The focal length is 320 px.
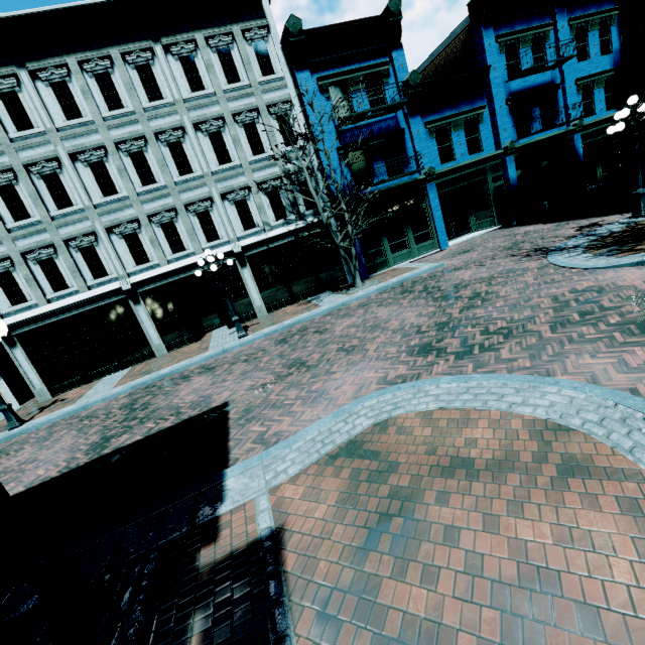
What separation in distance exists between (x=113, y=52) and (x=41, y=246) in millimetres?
8206

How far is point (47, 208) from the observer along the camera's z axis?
13133mm

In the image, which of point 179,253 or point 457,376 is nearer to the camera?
point 457,376

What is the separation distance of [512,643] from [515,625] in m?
0.11

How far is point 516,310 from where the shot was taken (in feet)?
23.9

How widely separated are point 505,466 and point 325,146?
14220 mm

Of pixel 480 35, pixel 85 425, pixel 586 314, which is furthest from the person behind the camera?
pixel 480 35

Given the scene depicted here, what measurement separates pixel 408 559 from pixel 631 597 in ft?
4.86

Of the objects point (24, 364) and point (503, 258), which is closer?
point (503, 258)

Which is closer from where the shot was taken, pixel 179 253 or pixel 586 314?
pixel 586 314

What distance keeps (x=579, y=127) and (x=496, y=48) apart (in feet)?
22.1

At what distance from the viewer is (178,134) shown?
13891mm

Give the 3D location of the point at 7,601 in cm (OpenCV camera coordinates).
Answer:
(-375, 332, 384)

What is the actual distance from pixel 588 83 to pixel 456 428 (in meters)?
25.5

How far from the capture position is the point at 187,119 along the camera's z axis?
1382 cm

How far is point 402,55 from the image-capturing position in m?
15.4

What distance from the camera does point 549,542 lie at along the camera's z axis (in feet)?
8.46

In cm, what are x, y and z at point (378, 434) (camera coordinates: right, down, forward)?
(82, 164, 470)

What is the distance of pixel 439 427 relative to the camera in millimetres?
4438

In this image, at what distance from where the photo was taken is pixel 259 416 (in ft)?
21.3

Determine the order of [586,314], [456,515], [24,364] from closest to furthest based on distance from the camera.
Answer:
[456,515] < [586,314] < [24,364]

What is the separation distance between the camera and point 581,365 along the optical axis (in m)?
4.74

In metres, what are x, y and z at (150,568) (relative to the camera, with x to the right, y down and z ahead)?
(-1.92, 2.75, 3.60)
